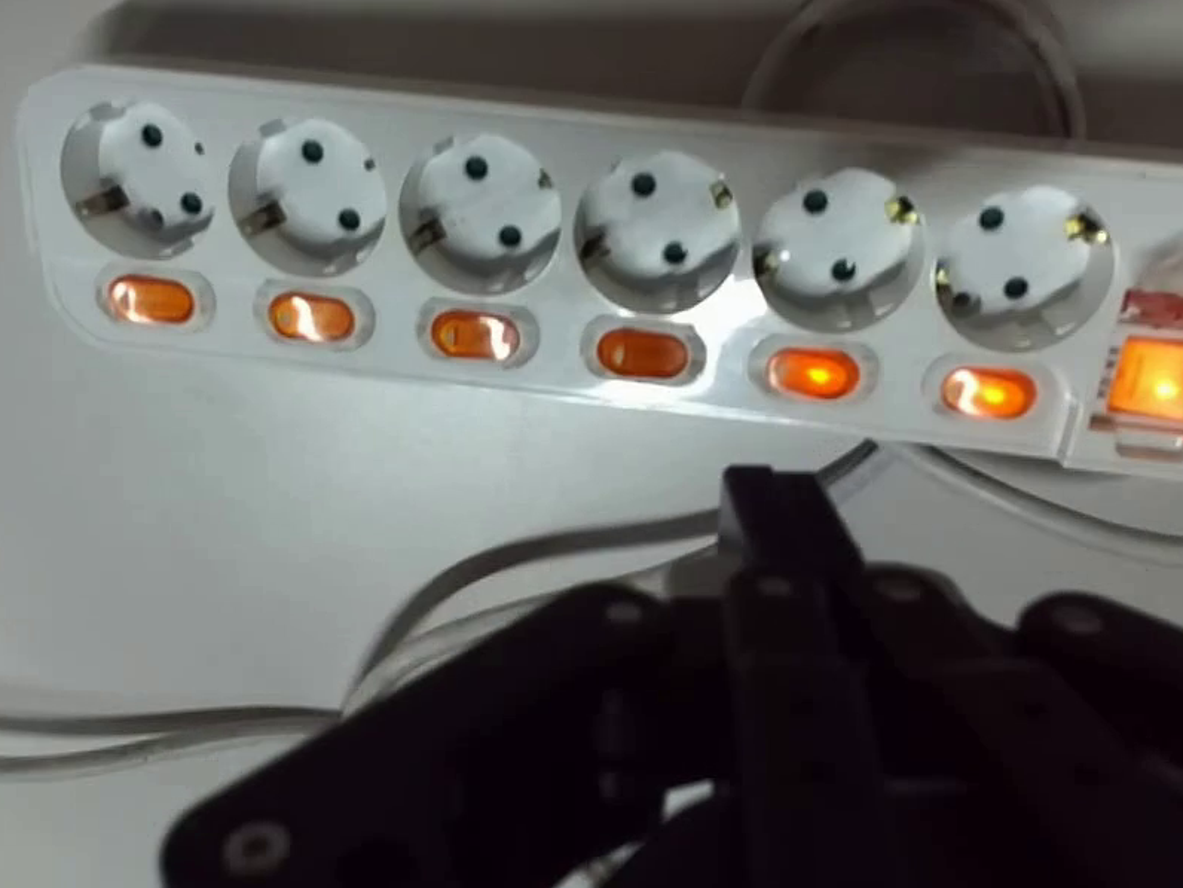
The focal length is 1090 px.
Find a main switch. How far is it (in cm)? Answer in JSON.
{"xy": [1164, 380], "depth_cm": 26.0}
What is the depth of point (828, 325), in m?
0.27
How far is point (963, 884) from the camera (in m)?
0.09
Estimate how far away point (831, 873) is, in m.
0.07
